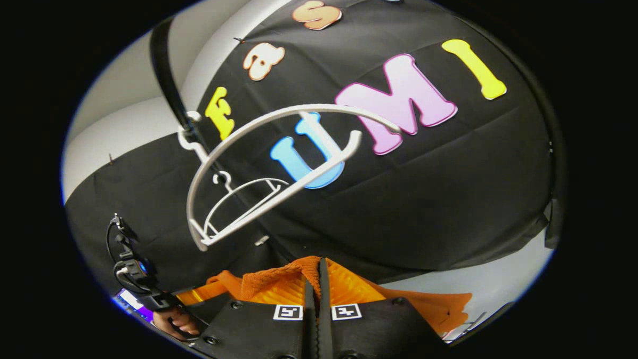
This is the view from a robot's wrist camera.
camera to the spot at x=344, y=286 distance pls
roughly 9.0 cm
camera to the spot at x=319, y=77 distance pls
roughly 55.3 cm
camera to the spot at x=417, y=191 distance pls
roughly 56.7 cm
camera to the spot at x=416, y=239 distance pls
roughly 64.6 cm
